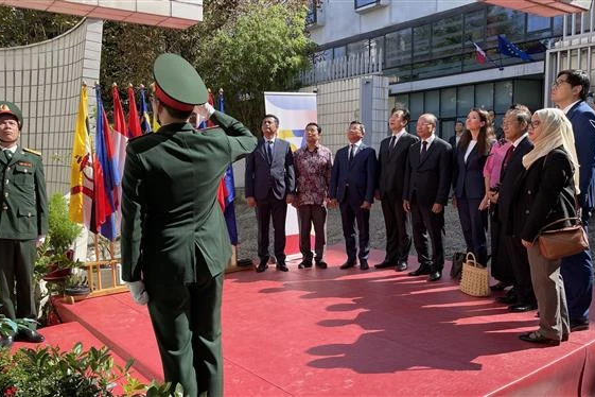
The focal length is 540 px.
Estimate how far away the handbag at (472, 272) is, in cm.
462.1
